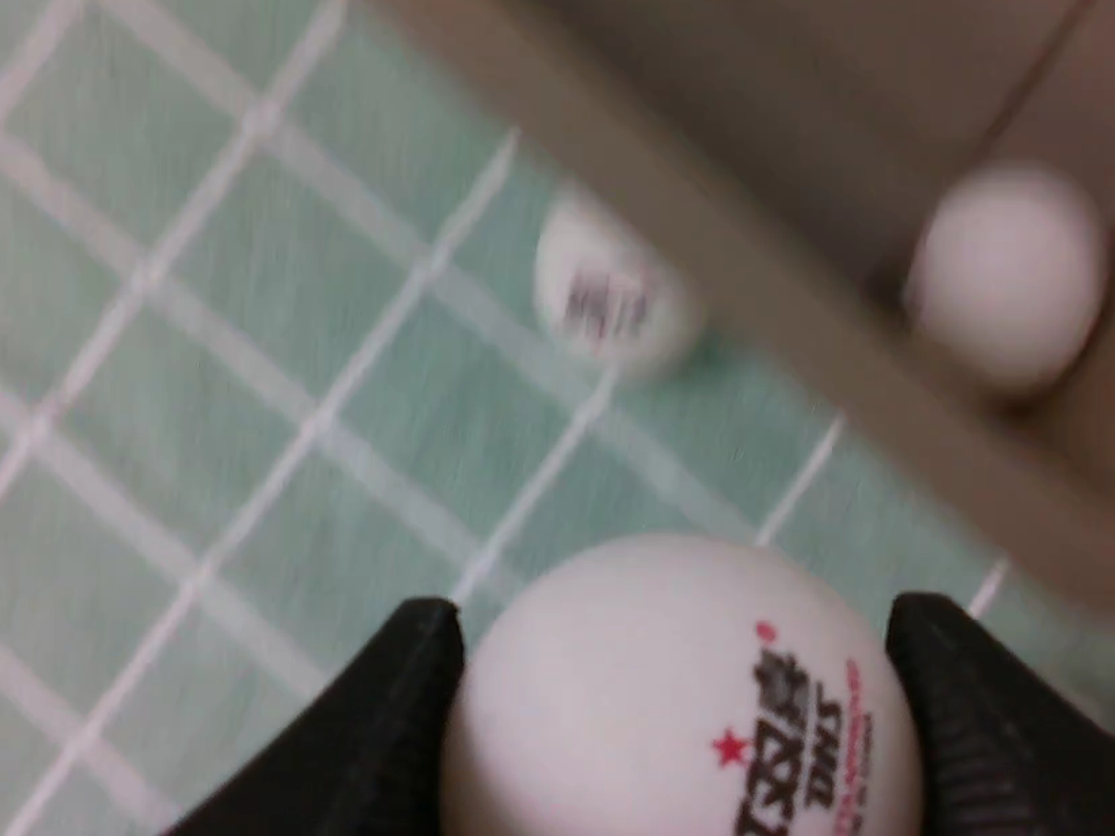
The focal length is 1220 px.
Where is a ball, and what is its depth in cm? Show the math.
Position in the image: (679, 709)
Edges: (460, 685), (899, 685)
Apparent size = 899 - 460 = 439 px
Physical size ≈ 3.7 cm
Depth = focal length * physical size / apparent size = 1220 * 3.7 / 439 = 10.3 cm
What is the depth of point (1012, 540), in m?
0.18
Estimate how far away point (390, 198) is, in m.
0.26
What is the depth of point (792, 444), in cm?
26.3
